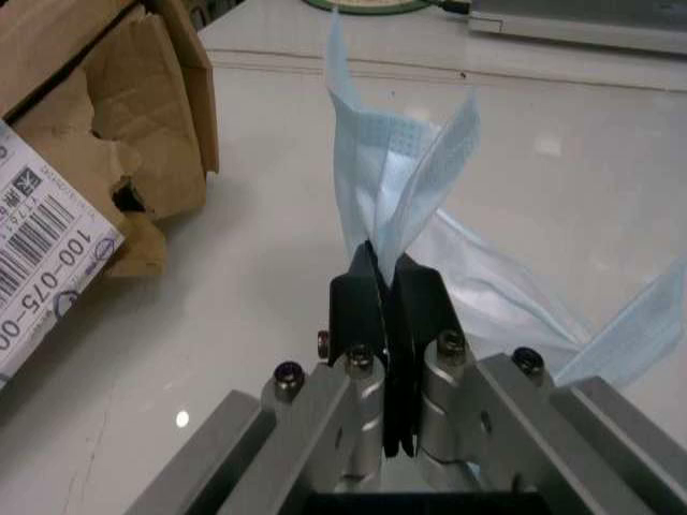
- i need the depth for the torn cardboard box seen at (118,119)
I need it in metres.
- 0.156 metres
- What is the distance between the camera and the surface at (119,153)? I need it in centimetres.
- 14.9 centimetres
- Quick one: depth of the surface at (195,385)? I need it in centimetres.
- 15.0 centimetres
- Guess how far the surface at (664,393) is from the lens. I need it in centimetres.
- 14.4 centimetres
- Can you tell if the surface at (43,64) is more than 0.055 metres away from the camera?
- yes
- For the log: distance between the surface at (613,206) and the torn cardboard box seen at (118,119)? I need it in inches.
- 10.9 inches
